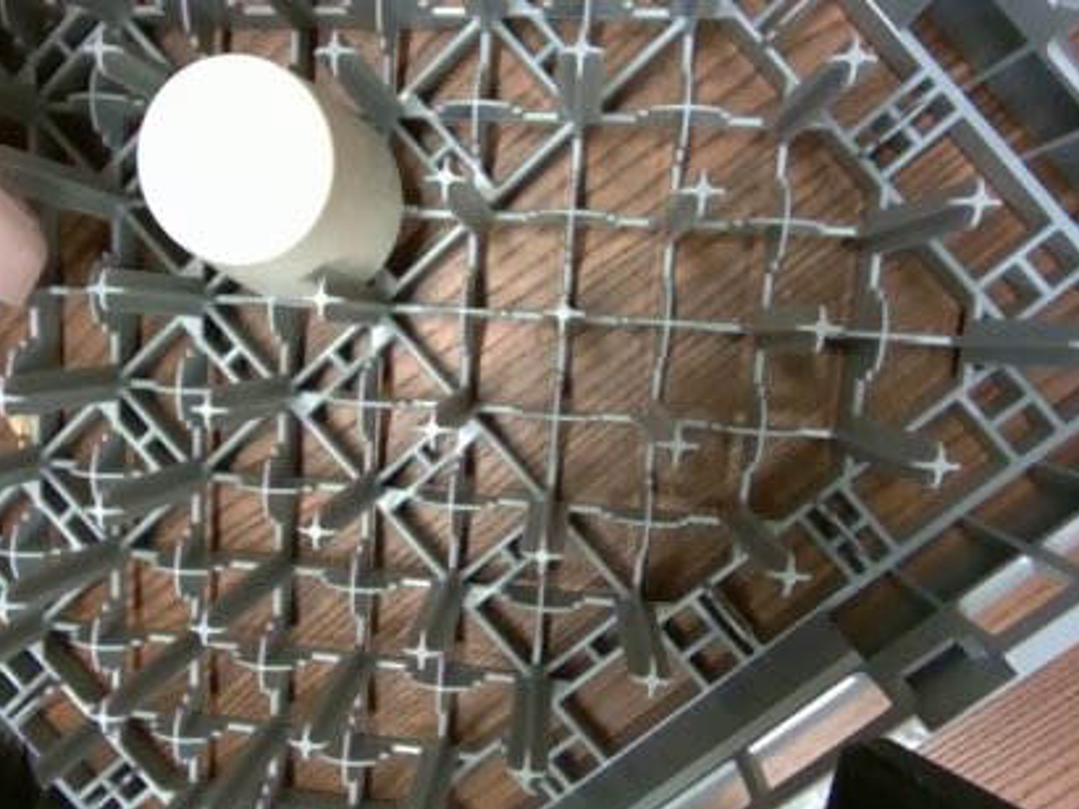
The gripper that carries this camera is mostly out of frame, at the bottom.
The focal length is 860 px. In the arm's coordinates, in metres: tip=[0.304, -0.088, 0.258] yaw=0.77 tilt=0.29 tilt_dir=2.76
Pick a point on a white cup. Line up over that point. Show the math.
White cup: pixel (271, 187)
Spot straight below the gripper: (511, 456)
Gap right in the picture ≈ -0.064 m
Gap up in the picture ≈ 0.089 m
Picture right, in the arm's axes = (cos(yaw), sin(yaw)) = (cos(0.77), sin(0.77)) = (0.718, 0.696)
Picture up, in the arm's axes = (-sin(yaw), cos(yaw)) = (-0.696, 0.718)
Move = gap right · picture right + gap up · picture up = -0.064 · (0.718, 0.696) + 0.089 · (-0.696, 0.718) = (-0.108, 0.019) m
Target = tip + move = (0.304, -0.088) + (-0.108, 0.019) = (0.196, -0.069) m
Distance to move = √((-0.108)² + 0.019²) = 0.110 m
Lined up already (within 0.02 m)? 0.110 ≥ 0.02, so no
